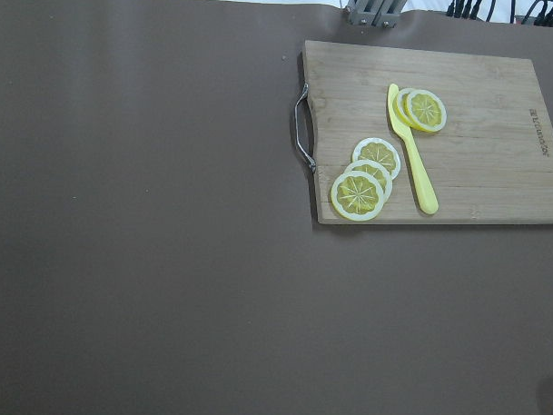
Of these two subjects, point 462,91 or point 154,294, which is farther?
point 462,91

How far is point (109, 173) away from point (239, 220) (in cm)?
14.5

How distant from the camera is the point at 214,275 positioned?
42.9 centimetres

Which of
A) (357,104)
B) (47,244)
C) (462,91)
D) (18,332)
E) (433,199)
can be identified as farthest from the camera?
(462,91)

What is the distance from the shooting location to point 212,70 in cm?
51.5

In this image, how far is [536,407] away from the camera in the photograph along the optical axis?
437 mm

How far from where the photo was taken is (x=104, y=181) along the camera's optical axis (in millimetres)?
444

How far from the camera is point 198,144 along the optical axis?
47.7 centimetres

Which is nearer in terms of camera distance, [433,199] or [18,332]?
[18,332]

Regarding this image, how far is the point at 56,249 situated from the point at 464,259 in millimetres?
436

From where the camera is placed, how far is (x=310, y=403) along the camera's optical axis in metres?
0.402

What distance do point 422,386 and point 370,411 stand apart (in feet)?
0.201

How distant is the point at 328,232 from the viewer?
0.466 m

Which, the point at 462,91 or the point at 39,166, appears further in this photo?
the point at 462,91

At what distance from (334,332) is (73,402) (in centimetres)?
24.9

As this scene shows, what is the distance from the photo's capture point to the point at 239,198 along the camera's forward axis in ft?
1.518

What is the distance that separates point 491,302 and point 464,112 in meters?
0.240

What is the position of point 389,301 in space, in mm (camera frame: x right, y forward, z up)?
(121, 450, -101)

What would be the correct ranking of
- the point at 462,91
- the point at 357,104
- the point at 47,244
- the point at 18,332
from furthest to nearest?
the point at 462,91, the point at 357,104, the point at 47,244, the point at 18,332

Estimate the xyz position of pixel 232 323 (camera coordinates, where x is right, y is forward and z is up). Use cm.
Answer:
(-4.4, 41.6, -11.5)

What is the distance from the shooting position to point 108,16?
20.33 inches

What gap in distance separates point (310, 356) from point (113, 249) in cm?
22.3

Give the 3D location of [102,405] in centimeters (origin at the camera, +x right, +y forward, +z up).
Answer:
(-15.4, 37.3, -17.5)
